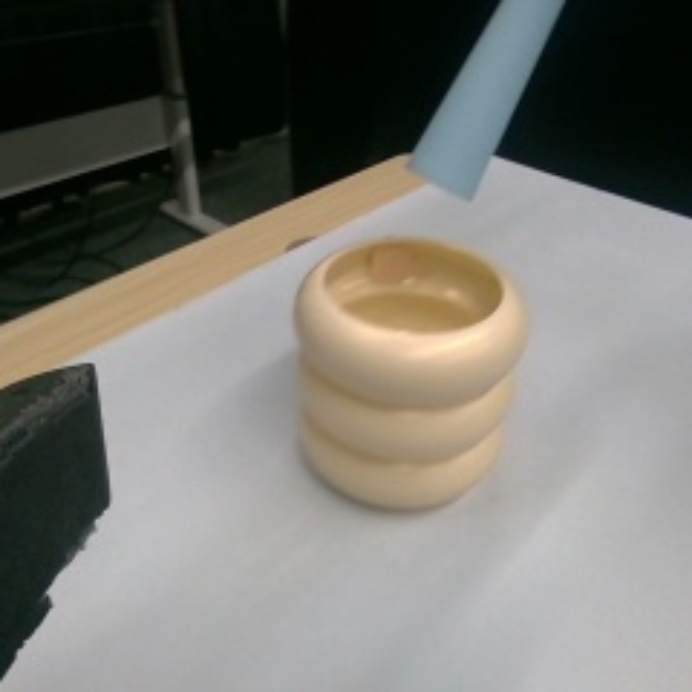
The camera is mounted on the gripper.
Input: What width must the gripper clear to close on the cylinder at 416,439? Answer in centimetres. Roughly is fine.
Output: 9 centimetres
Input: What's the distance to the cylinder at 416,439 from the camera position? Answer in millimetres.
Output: 263 millimetres
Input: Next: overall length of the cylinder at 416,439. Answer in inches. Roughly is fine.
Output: 5 inches
